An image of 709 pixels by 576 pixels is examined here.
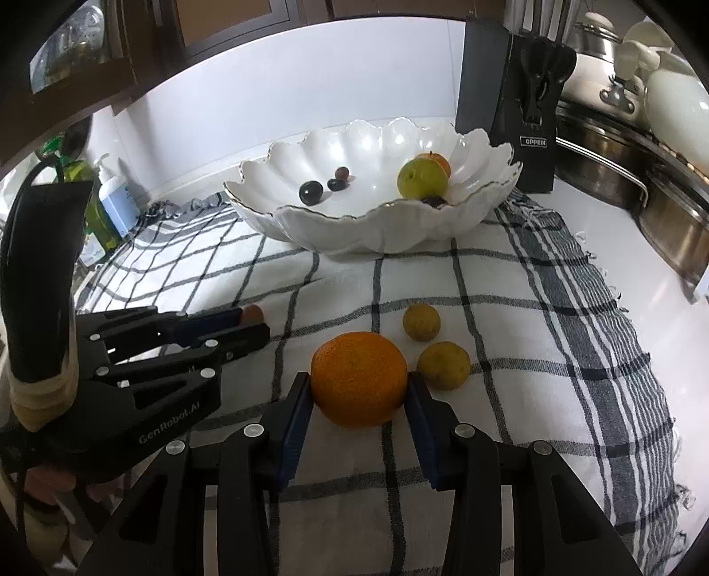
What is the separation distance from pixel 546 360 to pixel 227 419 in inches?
7.74

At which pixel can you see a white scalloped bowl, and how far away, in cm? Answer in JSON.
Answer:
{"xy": [376, 230], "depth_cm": 16.1}

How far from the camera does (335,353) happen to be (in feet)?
0.369

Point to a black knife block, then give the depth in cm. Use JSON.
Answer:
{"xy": [532, 110], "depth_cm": 19.9}

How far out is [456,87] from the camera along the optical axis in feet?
1.061

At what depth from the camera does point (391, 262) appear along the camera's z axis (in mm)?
212

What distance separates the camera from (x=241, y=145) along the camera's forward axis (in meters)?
0.370

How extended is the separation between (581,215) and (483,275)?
201 mm

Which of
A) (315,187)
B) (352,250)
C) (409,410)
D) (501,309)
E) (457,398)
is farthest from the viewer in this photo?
(315,187)

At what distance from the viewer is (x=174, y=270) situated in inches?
10.51

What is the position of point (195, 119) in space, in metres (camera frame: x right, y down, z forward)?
(-0.271, -0.307, 0.314)

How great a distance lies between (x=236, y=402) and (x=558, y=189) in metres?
0.440

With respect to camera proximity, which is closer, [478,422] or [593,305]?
[478,422]

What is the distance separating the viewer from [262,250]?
25.6cm

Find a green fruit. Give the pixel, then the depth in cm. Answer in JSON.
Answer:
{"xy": [420, 177], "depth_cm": 22.3}

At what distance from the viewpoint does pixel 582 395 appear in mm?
114

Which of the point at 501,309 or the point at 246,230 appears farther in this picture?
the point at 246,230

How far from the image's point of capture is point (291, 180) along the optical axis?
0.309 meters

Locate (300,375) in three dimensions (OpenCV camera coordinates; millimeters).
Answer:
(-26, 31, 117)

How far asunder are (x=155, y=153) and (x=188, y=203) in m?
0.132
